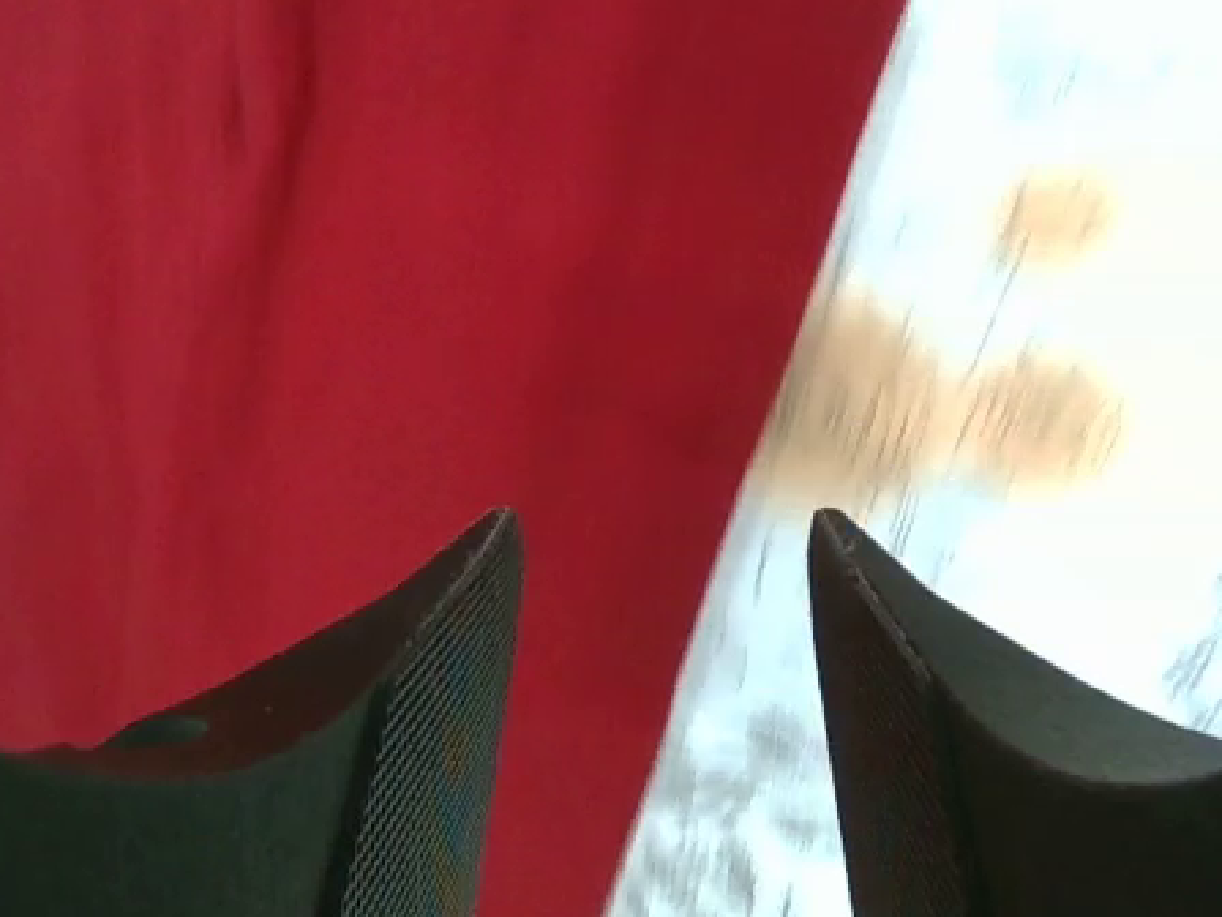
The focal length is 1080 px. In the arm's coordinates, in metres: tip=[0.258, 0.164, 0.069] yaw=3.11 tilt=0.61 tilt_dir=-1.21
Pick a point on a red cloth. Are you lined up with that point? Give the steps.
Red cloth: pixel (328, 129)
Spot straight below the gripper: (747, 402)
Offset right in the image ≈ -0.081 m
Offset up in the image ≈ 0.050 m
Image right, in the arm's axes = (cos(yaw), sin(yaw)) = (cos(3.11), sin(3.11)) = (-1.000, 0.032)
Image up, in the arm's axes = (-sin(yaw), cos(yaw)) = (-0.032, -1.000)
Move = offset right × image right + offset up × image up = -0.081 × (-1.000, 0.032) + 0.050 × (-0.032, -1.000) = (0.079, -0.053) m
New position = tip + move = (0.258, 0.164) + (0.079, -0.053) = (0.337, 0.111) m
Distance to move = √(0.079² + (-0.053)²) = 0.095 m
Lined up (within 0.02 m)? 0.095 ≥ 0.02, so no
